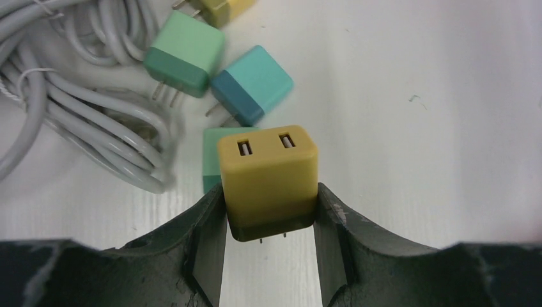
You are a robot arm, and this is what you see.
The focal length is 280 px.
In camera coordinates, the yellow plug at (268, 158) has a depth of 105 mm.
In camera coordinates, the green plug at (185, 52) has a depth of 181 mm.
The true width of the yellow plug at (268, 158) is 38 mm.
